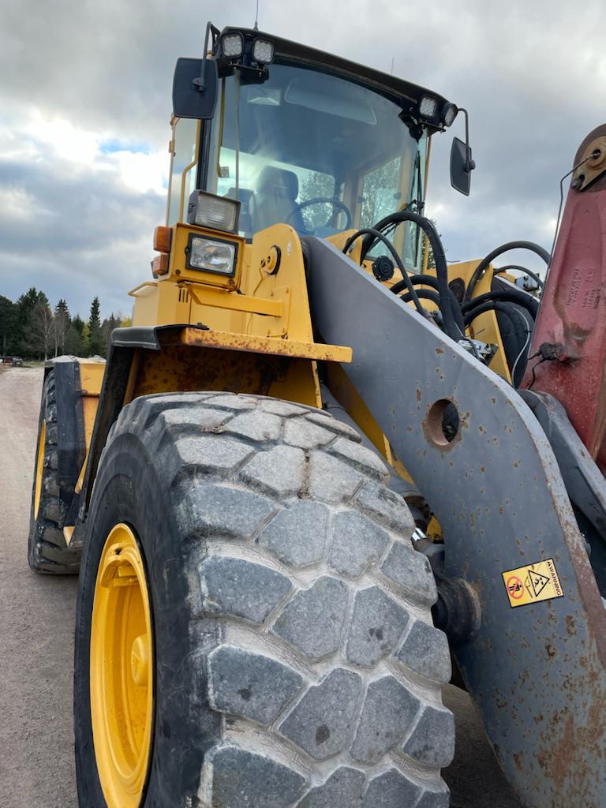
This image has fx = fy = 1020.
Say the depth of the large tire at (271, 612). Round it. approximately 3.29 metres
